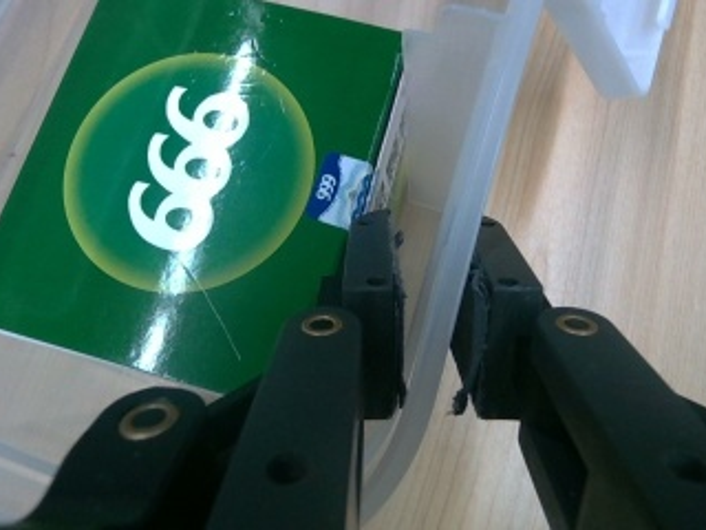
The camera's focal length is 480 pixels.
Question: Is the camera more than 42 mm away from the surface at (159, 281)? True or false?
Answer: True.

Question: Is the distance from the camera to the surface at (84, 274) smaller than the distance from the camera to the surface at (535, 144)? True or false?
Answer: True.

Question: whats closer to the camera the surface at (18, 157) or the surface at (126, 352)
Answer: The surface at (126, 352) is closer to the camera.

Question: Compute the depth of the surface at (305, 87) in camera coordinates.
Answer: Close to 107 mm.

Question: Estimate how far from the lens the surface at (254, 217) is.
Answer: The depth is 102 mm.

